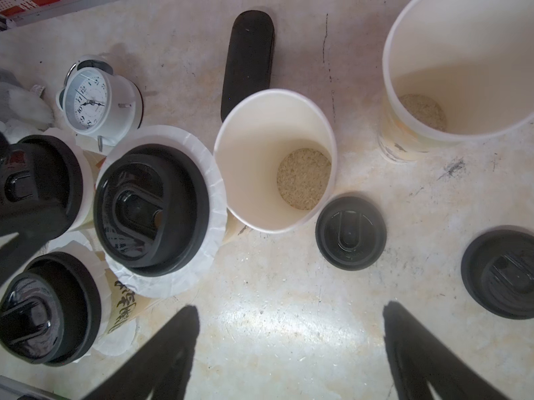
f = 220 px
up/down in my cam frame to face the black plastic lid at (37, 171) -> The gripper should go up.
Measure the sideways offset of the black plastic lid at (37, 171) from the jaws. (Unit: mm) -> Probably 210 millimeters to the left.
how far do I still have to push forward to be even with the black plastic lid at (37, 171)
(Unit: mm) -> 111 millimeters.
